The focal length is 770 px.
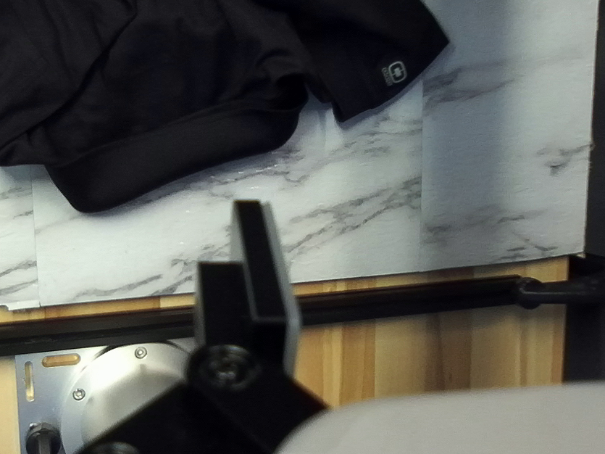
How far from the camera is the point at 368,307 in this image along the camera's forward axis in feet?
2.055

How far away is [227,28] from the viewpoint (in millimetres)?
532

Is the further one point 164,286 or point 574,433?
point 164,286

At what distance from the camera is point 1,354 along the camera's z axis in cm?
52.2

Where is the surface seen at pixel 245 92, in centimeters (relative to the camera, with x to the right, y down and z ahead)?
(-4.1, -9.5, 54.3)

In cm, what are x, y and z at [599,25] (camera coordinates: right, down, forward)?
(23.7, -16.5, 67.5)

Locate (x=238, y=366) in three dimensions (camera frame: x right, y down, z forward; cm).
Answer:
(-0.9, 1.9, 10.3)

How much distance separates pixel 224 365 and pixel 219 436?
0.035ft

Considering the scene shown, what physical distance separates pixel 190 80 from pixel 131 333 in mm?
191

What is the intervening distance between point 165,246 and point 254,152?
96mm

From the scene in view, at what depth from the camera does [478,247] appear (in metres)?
0.663

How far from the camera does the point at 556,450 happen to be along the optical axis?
0.251ft

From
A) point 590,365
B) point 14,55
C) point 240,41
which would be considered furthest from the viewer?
point 590,365

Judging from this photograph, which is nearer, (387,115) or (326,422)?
(326,422)

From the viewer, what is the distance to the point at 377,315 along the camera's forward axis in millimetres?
631

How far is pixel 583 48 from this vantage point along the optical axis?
2.185 feet

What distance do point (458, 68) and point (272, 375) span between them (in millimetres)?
559

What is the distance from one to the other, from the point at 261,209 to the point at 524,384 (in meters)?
0.620

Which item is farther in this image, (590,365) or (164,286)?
(590,365)

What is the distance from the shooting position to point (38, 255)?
0.528 m

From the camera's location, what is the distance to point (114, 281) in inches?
21.74

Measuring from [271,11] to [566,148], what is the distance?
285mm

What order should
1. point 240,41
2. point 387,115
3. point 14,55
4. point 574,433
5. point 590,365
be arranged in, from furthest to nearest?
point 590,365
point 387,115
point 240,41
point 14,55
point 574,433
